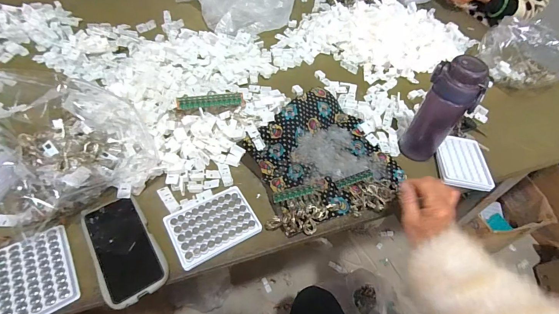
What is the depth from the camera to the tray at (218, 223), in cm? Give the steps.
Edge pixels: (173, 246), (249, 205)
True span across the line of sight ≈ 14.0 cm
Span in pixels = √((249 − 173)² + (246 − 205)²) = 86 px
Focal length ≈ 290 px
Depth = focal length × true span / span in pixels = 290 × 14.0 / 86 = 47.2 cm
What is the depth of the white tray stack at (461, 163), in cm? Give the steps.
Edge pixels: (436, 164), (487, 164)
True span across the line of sight ≈ 10.4 cm
Span in pixels = 487 − 436 = 51 px
Depth = focal length × true span / span in pixels = 290 × 10.4 / 51 = 59.1 cm
